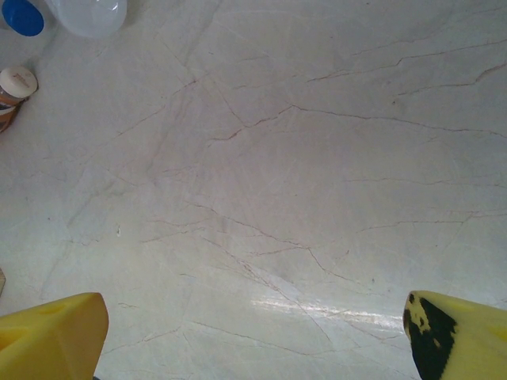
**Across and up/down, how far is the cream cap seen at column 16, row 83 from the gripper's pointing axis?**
The sideways and vertical offset from the gripper's axis to the cream cap seen at column 16, row 83 is 26.0 centimeters left and 2.9 centimeters up.

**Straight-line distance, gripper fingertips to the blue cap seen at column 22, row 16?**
The separation between the fingertips and the blue cap seen at column 22, row 16 measures 35.7 centimeters.

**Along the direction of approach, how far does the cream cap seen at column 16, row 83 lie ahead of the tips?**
Projected onto the approach axis, the distance from the fingertips to the cream cap seen at column 16, row 83 comes to 28.7 centimeters.

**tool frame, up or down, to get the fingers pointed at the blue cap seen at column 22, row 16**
In the gripper frame, pointing straight at the blue cap seen at column 22, row 16 requires the gripper to move up.

